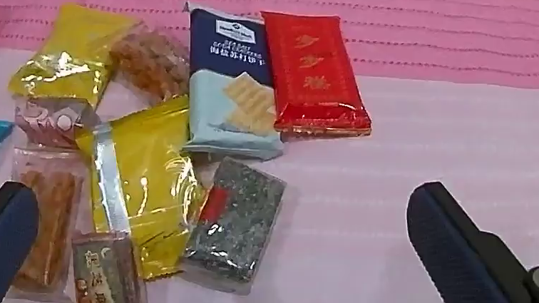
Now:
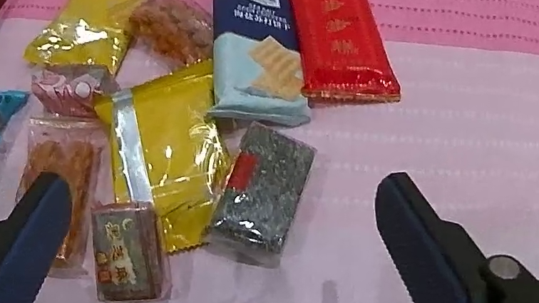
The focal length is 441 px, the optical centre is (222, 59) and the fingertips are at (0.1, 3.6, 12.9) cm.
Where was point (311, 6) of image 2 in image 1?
[286, 41]
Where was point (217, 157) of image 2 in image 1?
[192, 190]
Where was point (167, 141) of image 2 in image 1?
[144, 174]
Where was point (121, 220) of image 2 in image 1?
[100, 249]
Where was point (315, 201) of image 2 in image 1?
[284, 232]
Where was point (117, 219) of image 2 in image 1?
[97, 248]
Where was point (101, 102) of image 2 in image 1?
[82, 134]
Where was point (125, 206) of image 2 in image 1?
[104, 236]
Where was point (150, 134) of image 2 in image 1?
[128, 166]
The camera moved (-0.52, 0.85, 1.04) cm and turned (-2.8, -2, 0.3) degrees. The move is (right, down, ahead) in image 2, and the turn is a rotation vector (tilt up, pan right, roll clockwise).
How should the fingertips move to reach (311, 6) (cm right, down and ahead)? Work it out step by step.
Same point in image 1: (286, 41)
Lens distortion: too large to triangulate
Depth ≈ 28.6 cm
Right of the camera = (x - centre x) * depth / focal length = (311 - 222) * 28.6 / 441 = 5.8 cm
Down from the camera = (y - centre y) * depth / focal length = (6 - 59) * 28.6 / 441 = -3.4 cm
Offset = (right, down, depth) - fingertips = (5.8, -3.4, 28.6) - (0.1, 3.6, 12.9) = (5.7, -7.0, 15.7) cm
Would closing now pinch that exact spot? no
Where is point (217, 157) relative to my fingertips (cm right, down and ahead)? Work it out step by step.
Same point in image 1: (192, 190)
Lens distortion: too large to triangulate
Depth ≈ 22.1 cm
Right of the camera = (x - centre x) * depth / focal length = (217 - 222) * 22.1 / 441 = -0.3 cm
Down from the camera = (y - centre y) * depth / focal length = (157 - 59) * 22.1 / 441 = 4.9 cm
Offset = (right, down, depth) - fingertips = (-0.3, 4.9, 22.1) - (0.1, 3.6, 12.9) = (-0.4, 1.3, 9.2) cm
Would closing now pinch that exact spot? no
